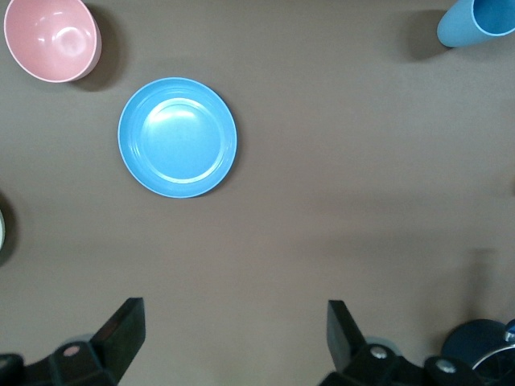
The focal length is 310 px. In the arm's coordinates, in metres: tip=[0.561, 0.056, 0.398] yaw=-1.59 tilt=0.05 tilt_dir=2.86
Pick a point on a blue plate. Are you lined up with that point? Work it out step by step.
Blue plate: pixel (178, 140)
Spot straight below the gripper: (254, 190)
Gap right in the picture ≈ -0.129 m
Gap up in the picture ≈ 0.091 m
Picture right, in the arm's axes = (cos(yaw), sin(yaw)) = (cos(-1.59), sin(-1.59)) = (-0.019, -1.000)
Picture up, in the arm's axes = (-sin(yaw), cos(yaw)) = (1.000, -0.019)
Move = gap right × picture right + gap up × picture up = -0.129 × (-0.019, -1.000) + 0.091 × (1.000, -0.019) = (0.093, 0.127) m
Target = tip + move = (0.561, 0.056) + (0.093, 0.127) = (0.654, 0.183) m
Distance to move = √(0.093² + 0.127²) = 0.157 m
Lined up (within 0.02 m)? 0.157 ≥ 0.02, so no
